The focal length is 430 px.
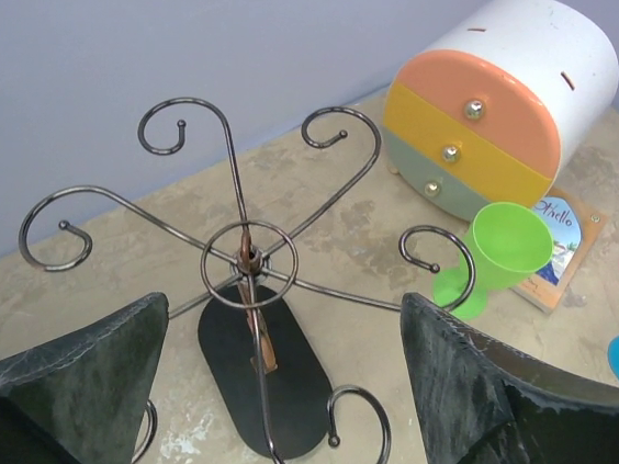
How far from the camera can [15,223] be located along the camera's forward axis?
0.56 meters

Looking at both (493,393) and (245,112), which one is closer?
(493,393)

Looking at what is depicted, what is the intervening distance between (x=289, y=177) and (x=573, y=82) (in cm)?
38.9

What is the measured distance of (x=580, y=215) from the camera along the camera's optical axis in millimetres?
645

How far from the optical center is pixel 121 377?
110 mm

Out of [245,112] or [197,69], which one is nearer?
[197,69]

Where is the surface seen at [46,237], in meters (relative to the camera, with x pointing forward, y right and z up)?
(0.603, -0.376, -0.008)

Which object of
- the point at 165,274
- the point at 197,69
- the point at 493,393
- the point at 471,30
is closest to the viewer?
the point at 493,393

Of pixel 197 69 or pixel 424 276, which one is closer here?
pixel 197 69

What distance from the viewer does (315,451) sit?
0.49 meters

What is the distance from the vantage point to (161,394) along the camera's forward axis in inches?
20.06

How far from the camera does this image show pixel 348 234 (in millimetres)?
625

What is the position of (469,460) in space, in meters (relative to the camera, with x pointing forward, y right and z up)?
(0.090, 0.034, -0.048)

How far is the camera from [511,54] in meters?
0.45

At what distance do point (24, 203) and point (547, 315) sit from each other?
0.71 metres

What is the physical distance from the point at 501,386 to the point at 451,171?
521 millimetres

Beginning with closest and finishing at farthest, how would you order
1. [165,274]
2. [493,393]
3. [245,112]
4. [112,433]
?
[493,393] < [112,433] < [165,274] < [245,112]

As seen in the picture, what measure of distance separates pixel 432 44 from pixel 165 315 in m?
0.47

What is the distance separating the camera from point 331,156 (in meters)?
0.69

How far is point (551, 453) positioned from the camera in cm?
6.1

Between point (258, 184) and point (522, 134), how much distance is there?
371 mm

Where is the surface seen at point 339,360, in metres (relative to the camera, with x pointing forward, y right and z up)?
(0.538, 0.038, -0.162)

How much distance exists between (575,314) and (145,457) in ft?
1.89
